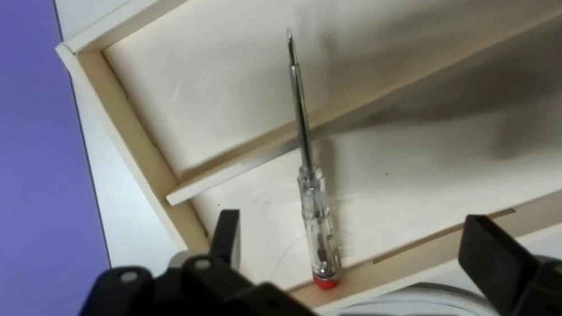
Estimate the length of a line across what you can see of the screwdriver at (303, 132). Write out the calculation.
Actual span: about 13.5 cm
Endpoints: (287, 38), (330, 288)
Span in pixels = sqrt((330 - 287)^2 + (288 - 38)^2) = 254 px
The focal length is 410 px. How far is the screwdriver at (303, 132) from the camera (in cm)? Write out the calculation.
Depth = focal length * actual span / span in pixels = 410 * 13.5 / 254 = 21.8 cm
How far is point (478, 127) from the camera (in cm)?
21.0
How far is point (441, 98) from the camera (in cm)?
20.6
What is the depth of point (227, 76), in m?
0.21
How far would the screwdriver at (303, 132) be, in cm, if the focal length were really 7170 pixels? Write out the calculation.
Depth = focal length * actual span / span in pixels = 7170 * 13.5 / 254 = 381.1 cm
